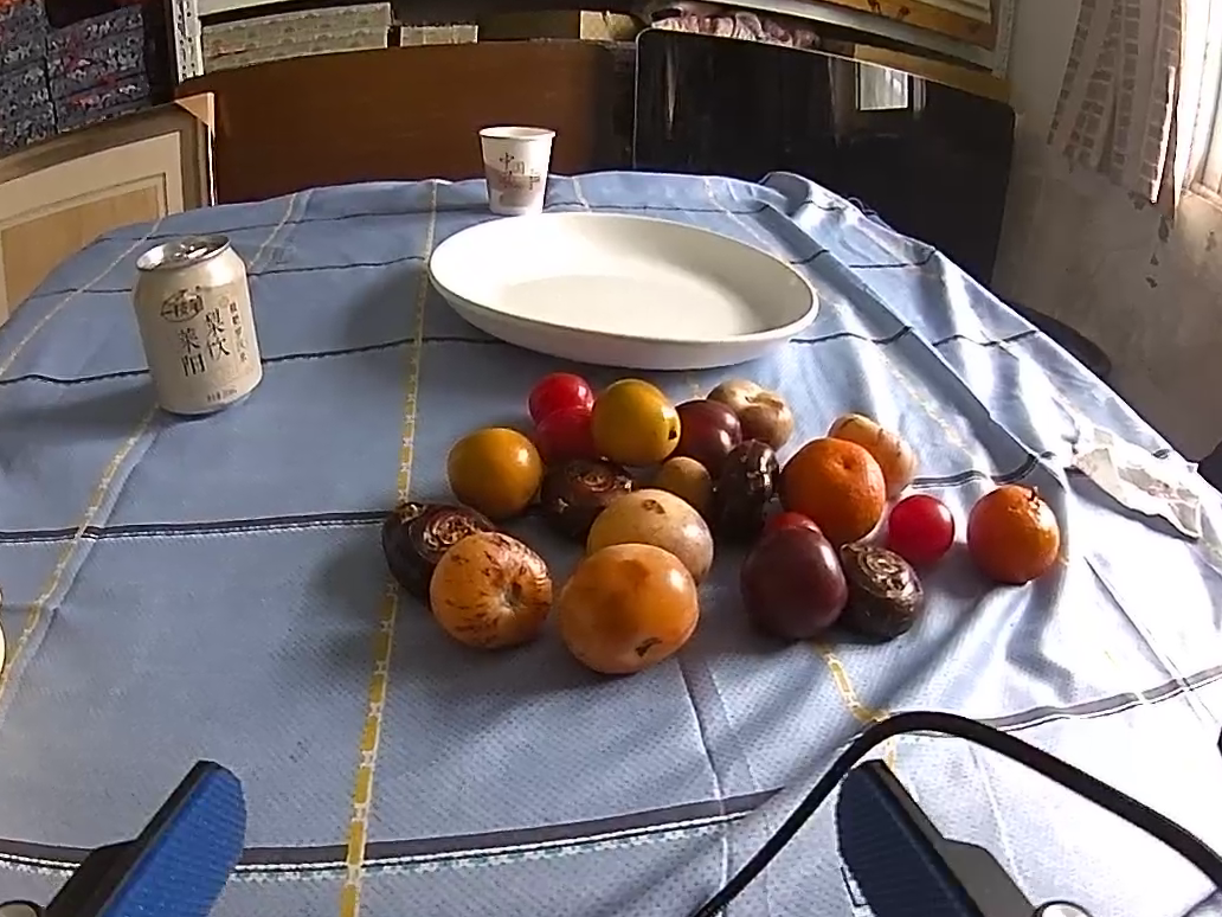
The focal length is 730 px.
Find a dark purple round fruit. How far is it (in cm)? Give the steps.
Location: (789, 575)
Edge pixels: (772, 532), (813, 635)
Apparent size = sqrt((813 - 772)^2 + (635 - 532)^2) = 111 px
Real size ≈ 3.9 cm
Distance from the camera = focal length * real size / apparent size = 730 * 3.9 / 111 = 25.6 cm
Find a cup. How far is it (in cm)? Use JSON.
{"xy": [513, 153], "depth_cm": 60.9}
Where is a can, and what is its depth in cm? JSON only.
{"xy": [191, 287], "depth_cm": 32.1}
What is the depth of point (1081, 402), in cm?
41.5
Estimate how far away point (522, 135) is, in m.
0.626
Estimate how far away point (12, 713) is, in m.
0.217
